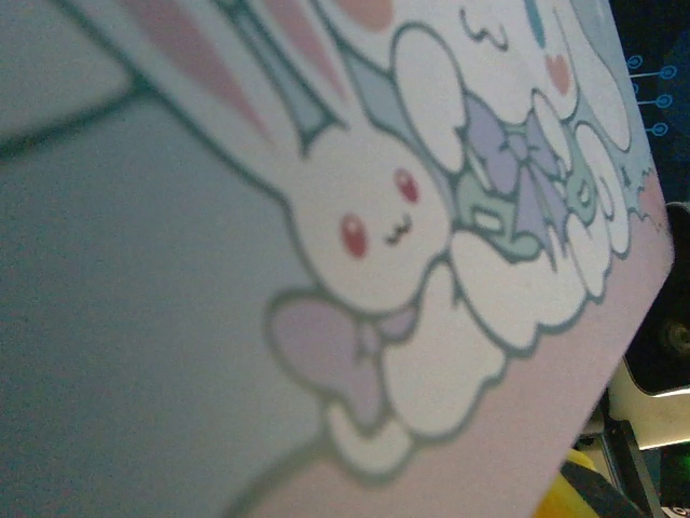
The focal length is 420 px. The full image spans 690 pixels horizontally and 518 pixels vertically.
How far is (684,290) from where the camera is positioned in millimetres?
103

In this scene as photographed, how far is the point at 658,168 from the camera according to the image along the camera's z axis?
1.890 ft

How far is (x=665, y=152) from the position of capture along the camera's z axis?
1.868ft

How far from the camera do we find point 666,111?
0.565 m

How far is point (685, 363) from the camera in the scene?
0.103 m
